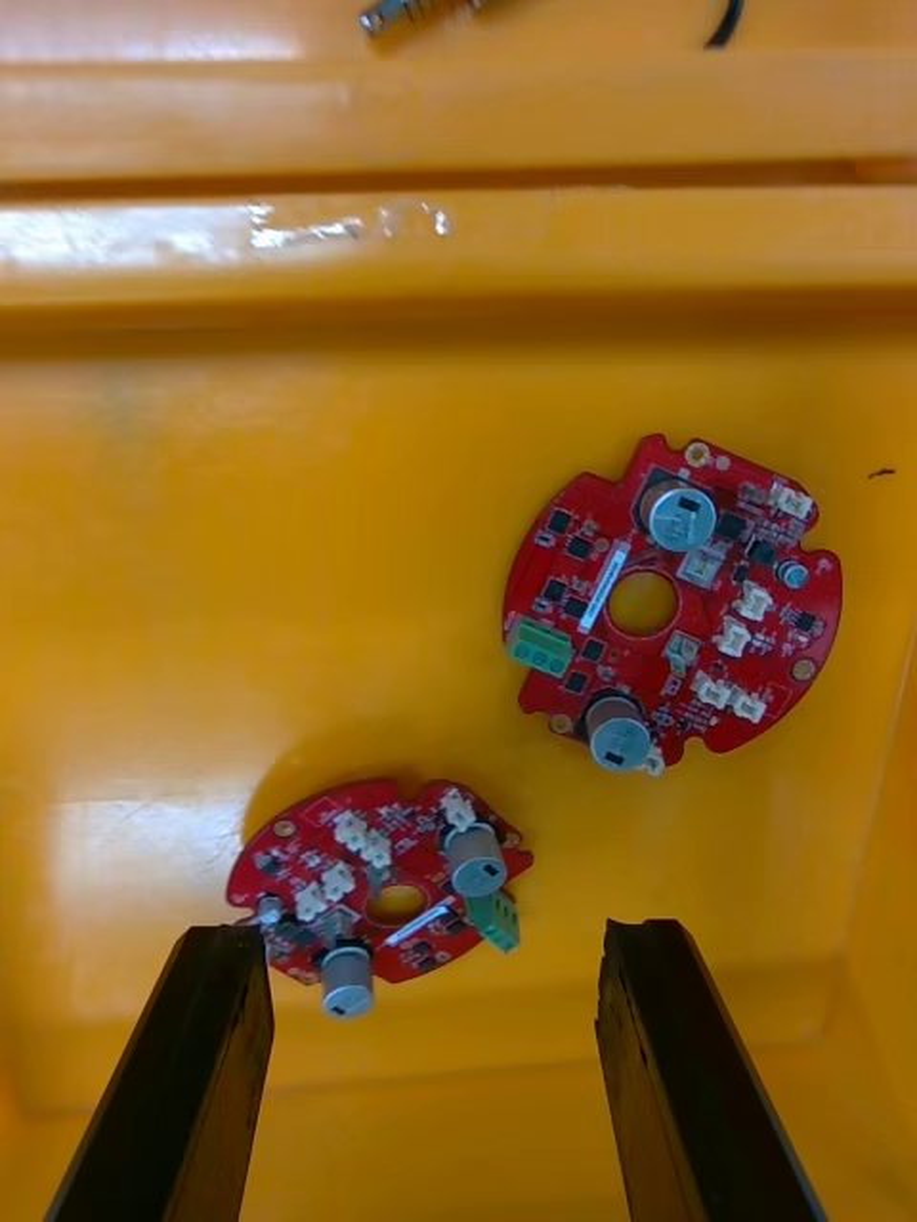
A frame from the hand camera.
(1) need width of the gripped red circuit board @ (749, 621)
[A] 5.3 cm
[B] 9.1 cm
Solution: [B] 9.1 cm
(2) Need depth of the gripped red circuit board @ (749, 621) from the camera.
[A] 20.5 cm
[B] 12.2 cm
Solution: [A] 20.5 cm
